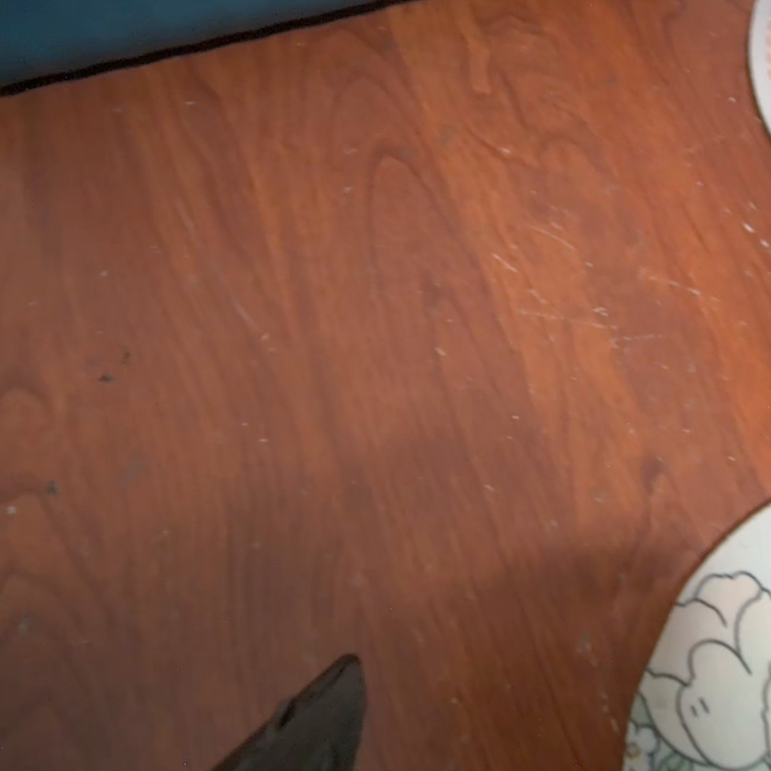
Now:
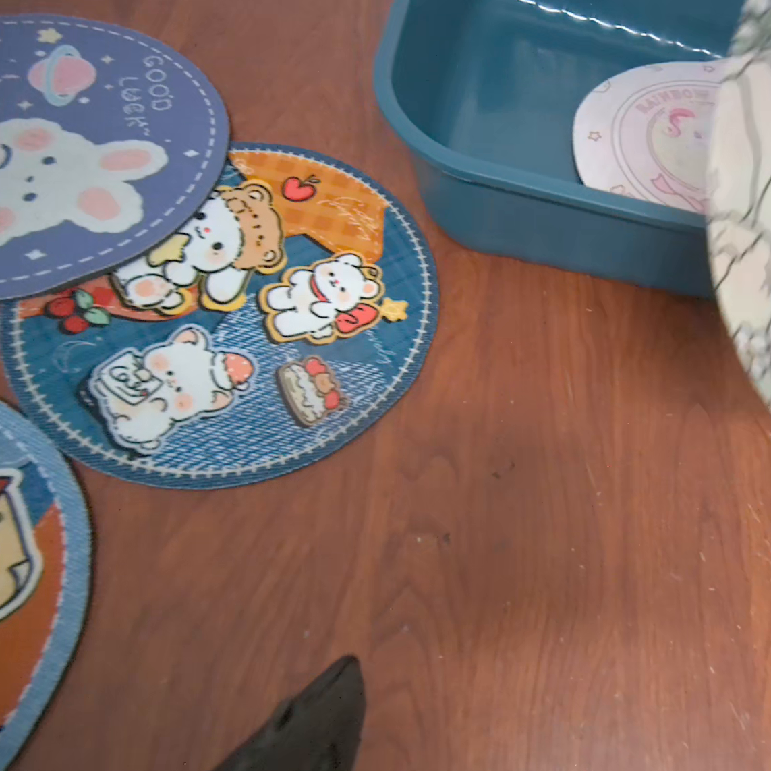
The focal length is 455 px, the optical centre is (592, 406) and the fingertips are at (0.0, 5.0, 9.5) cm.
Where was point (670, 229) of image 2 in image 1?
out of view
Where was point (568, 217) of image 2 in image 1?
out of view
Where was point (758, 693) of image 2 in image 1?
[564, 487]
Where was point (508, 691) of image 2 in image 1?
[196, 641]
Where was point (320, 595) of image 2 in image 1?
out of view
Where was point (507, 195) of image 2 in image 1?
out of view
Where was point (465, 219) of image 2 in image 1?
out of view
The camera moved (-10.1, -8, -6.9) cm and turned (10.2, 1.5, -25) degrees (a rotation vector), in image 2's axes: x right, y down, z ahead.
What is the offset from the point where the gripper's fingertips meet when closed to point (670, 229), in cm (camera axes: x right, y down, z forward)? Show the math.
In image 1: out of view, so can't triangulate
Depth ≈ 21.2 cm
Right of the camera ≈ 3.6 cm
Down from the camera ≈ -7.7 cm
From the fingertips = (right, down, depth) - fingertips = (3.6, -7.7, 21.2) - (0.0, 5.0, 9.5) = (3.6, -12.7, 11.7) cm
Is that point where the fingertips would close? no
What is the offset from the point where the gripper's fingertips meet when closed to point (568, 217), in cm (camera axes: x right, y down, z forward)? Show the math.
In image 1: out of view, so can't triangulate
Depth ≈ 21.0 cm
Right of the camera ≈ -1.1 cm
Down from the camera ≈ -8.2 cm
From the fingertips = (right, down, depth) - fingertips = (-1.1, -8.2, 21.0) - (0.0, 5.0, 9.5) = (-1.1, -13.2, 11.5) cm
Is that point where the fingertips would close? no
